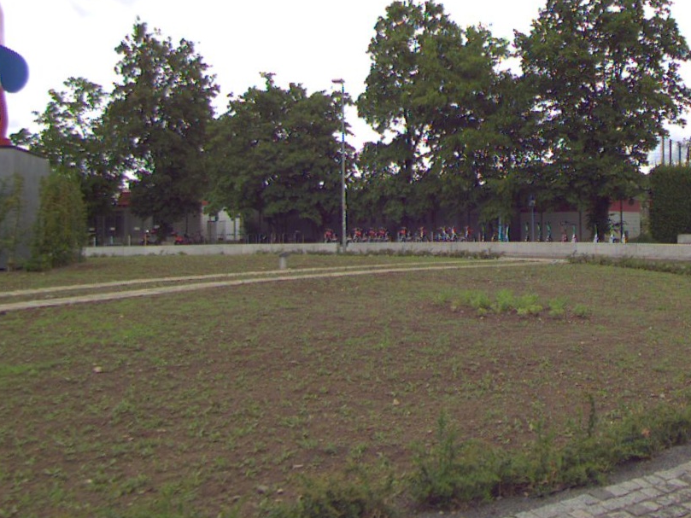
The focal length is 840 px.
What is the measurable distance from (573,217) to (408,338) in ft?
152

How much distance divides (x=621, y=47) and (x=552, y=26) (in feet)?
20.7

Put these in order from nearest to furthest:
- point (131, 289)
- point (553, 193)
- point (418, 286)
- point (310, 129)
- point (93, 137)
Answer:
1. point (131, 289)
2. point (418, 286)
3. point (553, 193)
4. point (310, 129)
5. point (93, 137)

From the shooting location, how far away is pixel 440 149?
4858 cm

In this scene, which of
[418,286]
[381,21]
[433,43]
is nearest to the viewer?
[418,286]

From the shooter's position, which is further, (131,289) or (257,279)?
(257,279)

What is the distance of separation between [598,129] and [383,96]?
45.6 feet

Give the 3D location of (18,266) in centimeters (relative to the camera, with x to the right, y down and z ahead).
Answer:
(-560, 10, 1521)

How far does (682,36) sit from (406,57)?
16.8 m

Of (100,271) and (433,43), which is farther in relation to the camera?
(433,43)

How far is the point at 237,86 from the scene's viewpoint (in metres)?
58.0

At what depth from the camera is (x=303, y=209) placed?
180ft

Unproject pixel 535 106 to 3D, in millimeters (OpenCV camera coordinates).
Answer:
(10383, -8011, 44852)

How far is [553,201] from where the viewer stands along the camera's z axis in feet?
152

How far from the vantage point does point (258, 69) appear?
2325 inches

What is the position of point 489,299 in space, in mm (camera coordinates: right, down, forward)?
(1951, 523, 11194)

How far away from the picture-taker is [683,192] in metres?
42.1

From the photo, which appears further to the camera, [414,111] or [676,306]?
[414,111]

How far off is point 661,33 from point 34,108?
50.5m

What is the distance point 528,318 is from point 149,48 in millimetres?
58977

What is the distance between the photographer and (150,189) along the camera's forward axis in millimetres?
64202

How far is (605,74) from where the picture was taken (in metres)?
45.5

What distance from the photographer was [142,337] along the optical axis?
796 cm
